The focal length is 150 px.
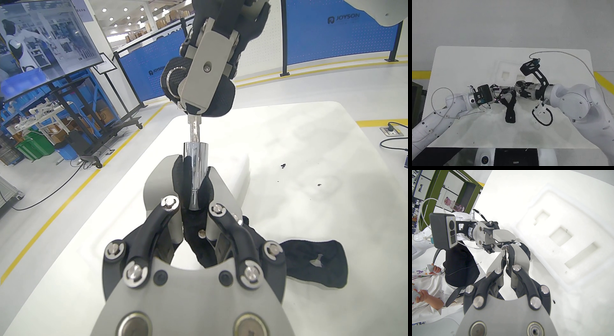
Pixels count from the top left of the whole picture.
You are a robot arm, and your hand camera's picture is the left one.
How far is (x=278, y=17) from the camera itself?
194.6cm

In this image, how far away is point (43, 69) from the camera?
150.4cm

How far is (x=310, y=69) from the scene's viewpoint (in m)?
2.243

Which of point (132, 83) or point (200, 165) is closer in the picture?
point (200, 165)

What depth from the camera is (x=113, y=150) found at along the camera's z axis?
2.228 metres

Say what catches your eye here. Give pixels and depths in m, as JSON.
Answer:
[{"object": "chrome lock cylinder", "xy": [194, 154], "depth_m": 0.111}, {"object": "silver key", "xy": [193, 128], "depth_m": 0.115}]

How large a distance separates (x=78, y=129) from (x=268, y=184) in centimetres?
273.2

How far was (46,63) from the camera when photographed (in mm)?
1527

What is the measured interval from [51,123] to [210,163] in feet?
9.413

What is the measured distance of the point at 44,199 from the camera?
1.750 metres

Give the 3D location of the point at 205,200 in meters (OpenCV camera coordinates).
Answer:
(0.008, 0.021, 0.109)

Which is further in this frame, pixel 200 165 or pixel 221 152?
pixel 221 152

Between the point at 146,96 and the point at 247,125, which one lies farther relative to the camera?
the point at 146,96

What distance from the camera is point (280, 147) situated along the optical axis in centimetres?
36.5

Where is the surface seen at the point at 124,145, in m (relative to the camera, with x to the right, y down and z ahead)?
(-1.033, -0.365, 2.207)

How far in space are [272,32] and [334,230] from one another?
2992mm

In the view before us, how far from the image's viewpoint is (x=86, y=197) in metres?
1.516

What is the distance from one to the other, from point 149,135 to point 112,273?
230.3 centimetres
